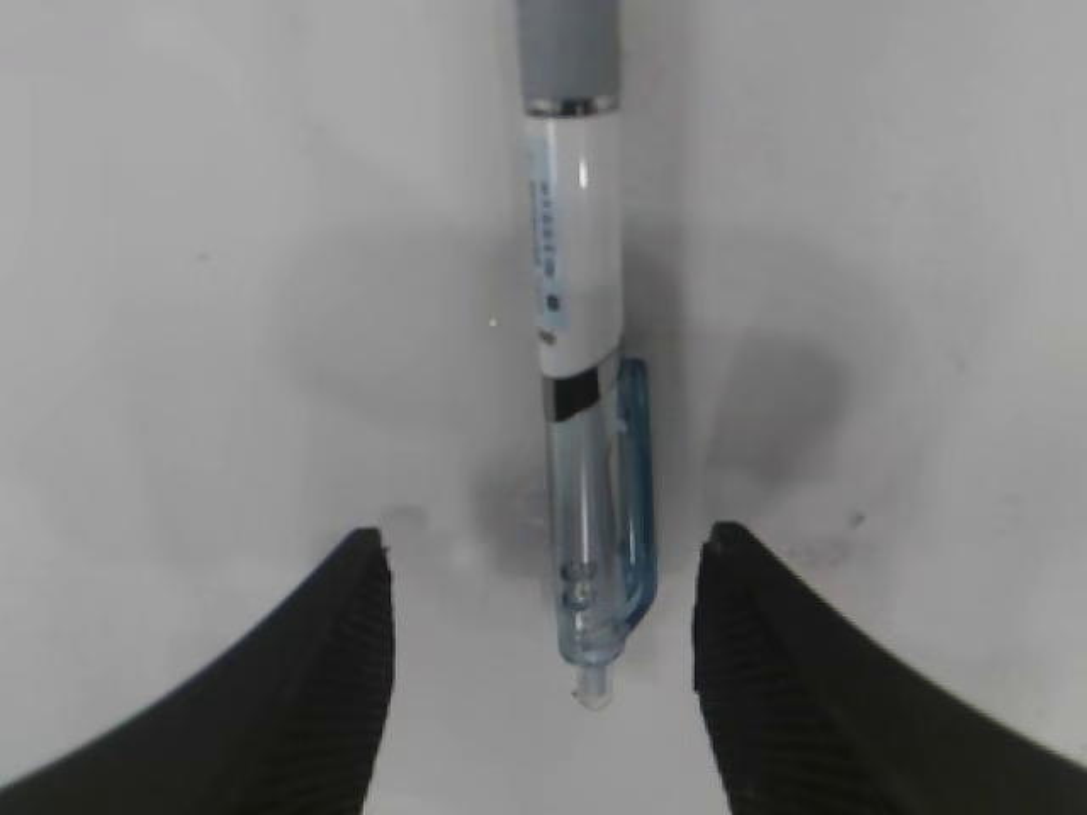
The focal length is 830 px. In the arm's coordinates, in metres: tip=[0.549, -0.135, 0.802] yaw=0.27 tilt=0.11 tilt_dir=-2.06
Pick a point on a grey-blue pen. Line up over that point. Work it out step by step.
Grey-blue pen: pixel (571, 77)
Spot straight below the gripper: (540, 538)
Error right in the image ≈ 0.003 m
Error up in the image ≈ 0.064 m
Image right, in the arm's axes = (cos(yaw), sin(yaw)) = (cos(0.27), sin(0.27)) = (0.964, 0.267)
Image up, in the arm's axes = (-sin(yaw), cos(yaw)) = (-0.267, 0.964)
Move = error right · image right + error up · image up = 0.003 · (0.964, 0.267) + 0.064 · (-0.267, 0.964) = (-0.014, 0.062) m
New position = tip + move = (0.549, -0.135) + (-0.014, 0.062) = (0.535, -0.073) m
Length of the move = √((-0.014)² + 0.062²) = 0.064 m
Lined up before the move (within 0.02 m)? 0.064 ≥ 0.02, so no
